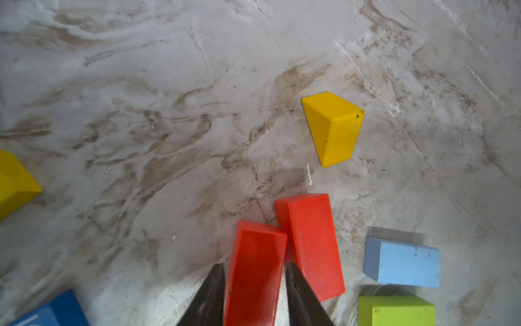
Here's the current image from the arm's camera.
> If I'm looking into the lens and want the brick @ x=304, y=215 moved next to the blue cube @ x=399, y=263, do I move it to my right or left?
Left
> Drawing a vertical line through the brick @ x=304, y=215, how many of the blue cube @ x=399, y=263 and the brick @ x=304, y=215 lie strictly to its right in the picture: none or one?
One
